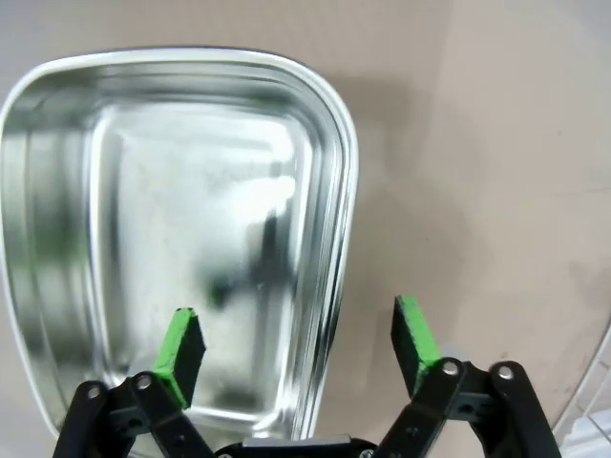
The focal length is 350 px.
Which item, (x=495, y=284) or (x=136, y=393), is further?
(x=495, y=284)

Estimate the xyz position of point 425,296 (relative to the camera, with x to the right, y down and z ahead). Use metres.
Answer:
(0.052, 0.028, 0.149)

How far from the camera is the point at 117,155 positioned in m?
0.139

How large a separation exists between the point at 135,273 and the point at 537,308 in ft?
0.661

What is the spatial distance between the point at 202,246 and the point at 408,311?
0.090 m

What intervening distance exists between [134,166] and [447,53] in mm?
147

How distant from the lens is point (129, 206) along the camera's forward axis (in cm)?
14.4

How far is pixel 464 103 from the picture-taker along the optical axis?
132mm

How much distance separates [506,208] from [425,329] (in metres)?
0.073

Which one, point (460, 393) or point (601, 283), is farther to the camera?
point (601, 283)

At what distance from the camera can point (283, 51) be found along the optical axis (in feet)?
0.424

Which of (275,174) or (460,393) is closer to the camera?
(460,393)

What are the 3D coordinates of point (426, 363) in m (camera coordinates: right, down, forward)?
(0.036, 0.039, 0.097)

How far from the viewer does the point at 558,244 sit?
143mm

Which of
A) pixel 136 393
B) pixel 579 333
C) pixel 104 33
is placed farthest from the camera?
pixel 579 333

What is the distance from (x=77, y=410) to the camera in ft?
0.235

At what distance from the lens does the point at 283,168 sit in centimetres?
13.9

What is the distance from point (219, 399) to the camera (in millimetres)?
167

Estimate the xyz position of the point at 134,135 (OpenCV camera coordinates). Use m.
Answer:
(-0.078, -0.044, 0.137)

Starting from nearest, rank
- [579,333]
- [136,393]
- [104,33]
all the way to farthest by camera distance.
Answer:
[136,393] < [104,33] < [579,333]

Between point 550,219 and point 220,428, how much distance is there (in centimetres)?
20.3

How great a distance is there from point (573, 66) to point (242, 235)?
187mm

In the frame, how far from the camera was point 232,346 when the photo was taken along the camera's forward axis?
0.159 meters
